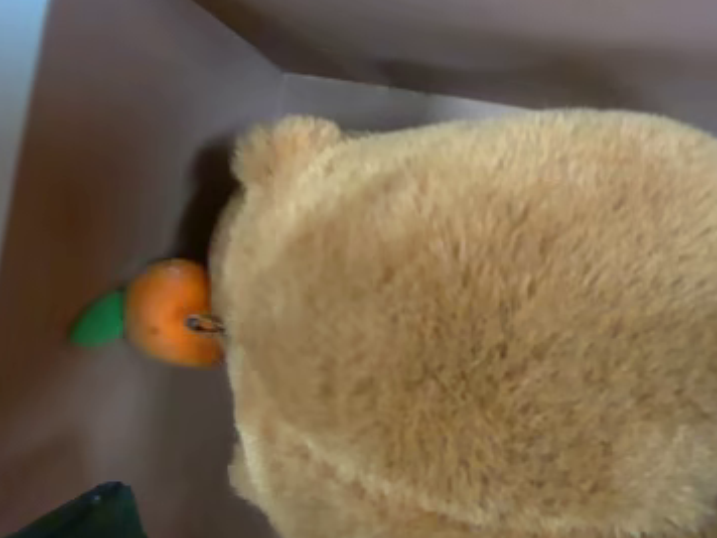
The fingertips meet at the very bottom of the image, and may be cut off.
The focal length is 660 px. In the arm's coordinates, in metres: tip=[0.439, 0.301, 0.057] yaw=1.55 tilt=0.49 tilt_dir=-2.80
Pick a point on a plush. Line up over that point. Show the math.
Plush: at (510, 283)
Spot straight below the gripper: (429, 519)
Gap right in the picture: about 0.012 m
Gap up in the picture: about 0.033 m
Picture right, in the arm's axes = (cos(yaw), sin(yaw)) = (cos(1.55), sin(1.55)) = (0.021, 1.000)
Picture up, in the arm's axes = (-sin(yaw), cos(yaw)) = (-1.000, 0.021)
Move = gap right * picture right + gap up * picture up = 0.012 * (0.021, 1.000) + 0.033 * (-1.000, 0.021) = (-0.033, 0.013) m
New position = tip + move = (0.439, 0.301) + (-0.033, 0.013) = (0.406, 0.314) m
Length of the move = sqrt((-0.033)^2 + 0.013^2) = 0.035 m
Lined up before the move (within 0.02 m)? 0.035 >= 0.02, so no
